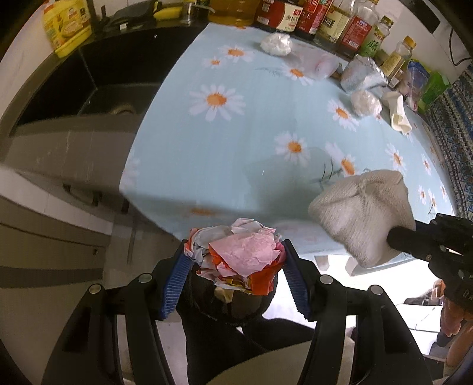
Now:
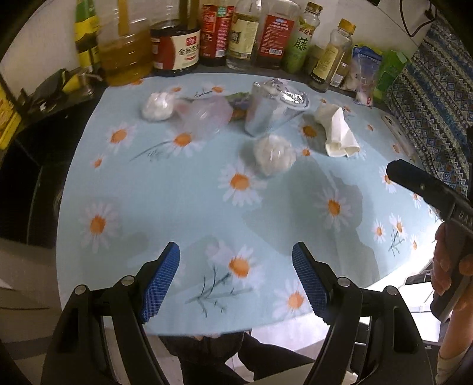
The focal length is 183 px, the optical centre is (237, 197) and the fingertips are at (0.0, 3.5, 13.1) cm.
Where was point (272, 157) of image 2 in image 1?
[367, 102]
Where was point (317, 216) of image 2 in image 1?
[389, 159]
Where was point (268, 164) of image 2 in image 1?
[363, 107]
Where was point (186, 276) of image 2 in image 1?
[311, 160]
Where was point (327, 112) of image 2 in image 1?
[393, 95]
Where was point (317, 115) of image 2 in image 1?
[385, 96]
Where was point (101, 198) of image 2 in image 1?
[223, 83]
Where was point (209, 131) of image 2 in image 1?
[319, 74]
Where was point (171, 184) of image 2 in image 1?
[293, 95]
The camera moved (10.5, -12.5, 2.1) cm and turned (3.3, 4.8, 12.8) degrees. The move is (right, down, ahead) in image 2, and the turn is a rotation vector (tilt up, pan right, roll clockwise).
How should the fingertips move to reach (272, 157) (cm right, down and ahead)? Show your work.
Match in image 1: (367, 102)
Lens distortion: too large to triangulate
Estimated depth ≈ 19.6 cm
Right of the camera = (x - centre x) × depth / focal length = (272 - 237) × 19.6 / 183 = 3.7 cm
Down from the camera = (y - centre y) × depth / focal length = (157 - 197) × 19.6 / 183 = -4.3 cm
From the fingertips = (right, down, depth) - fingertips = (3.7, -4.3, 19.6) - (0.0, 3.5, 13.1) = (3.7, -7.8, 6.5) cm
If I closed now, would that point be between the fingertips? no
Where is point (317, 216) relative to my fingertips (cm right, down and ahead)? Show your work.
Match in image 1: (389, 159)
Lens distortion: too large to triangulate
Estimated depth ≈ 21.9 cm
Right of the camera ≈ 10.4 cm
Down from the camera ≈ 2.5 cm
From the fingertips = (right, down, depth) - fingertips = (10.4, 2.5, 21.9) - (0.0, 3.5, 13.1) = (10.4, -1.0, 8.8) cm
If I closed now, would that point be between the fingertips? no
